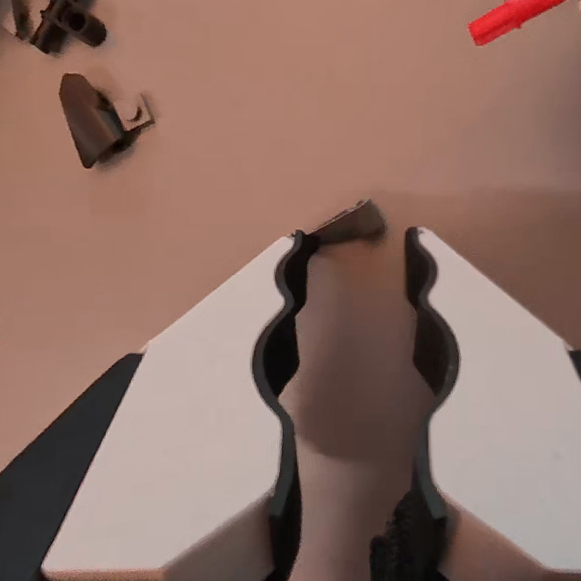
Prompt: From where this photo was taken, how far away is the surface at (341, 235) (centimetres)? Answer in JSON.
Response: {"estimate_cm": 15.4}

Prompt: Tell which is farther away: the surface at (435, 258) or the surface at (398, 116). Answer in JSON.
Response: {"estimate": "surface at (398, 116)"}

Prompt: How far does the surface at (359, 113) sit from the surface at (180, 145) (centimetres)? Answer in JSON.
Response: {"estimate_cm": 5.0}

